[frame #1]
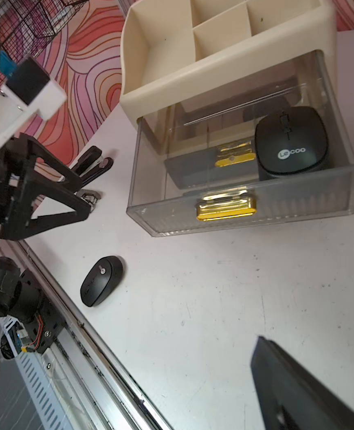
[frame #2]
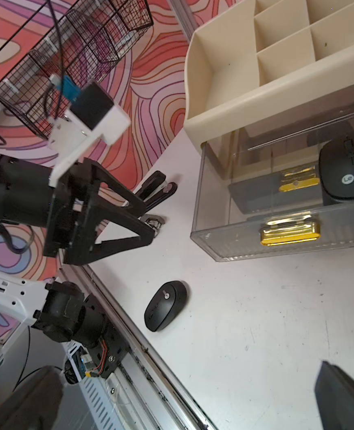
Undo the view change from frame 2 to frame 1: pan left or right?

left

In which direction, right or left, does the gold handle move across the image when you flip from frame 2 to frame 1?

left

